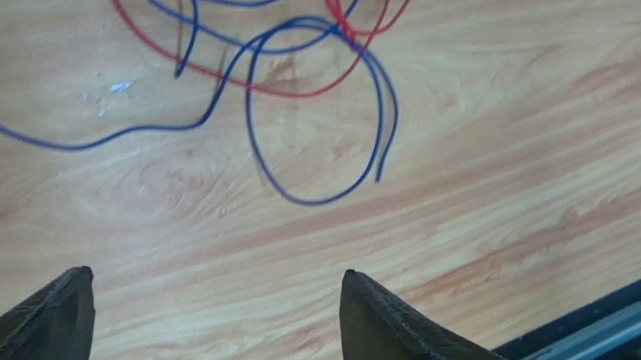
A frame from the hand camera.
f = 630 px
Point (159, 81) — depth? Point (159, 81) sits 25.8 centimetres from the camera.
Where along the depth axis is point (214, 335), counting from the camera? The z-distance from the camera to point (214, 335) is 30.0 centimetres.
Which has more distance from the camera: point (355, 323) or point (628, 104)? Measured from the camera, the farther of point (628, 104) and point (355, 323) is point (628, 104).
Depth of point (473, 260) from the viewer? The depth at point (473, 260) is 39.5 centimetres.
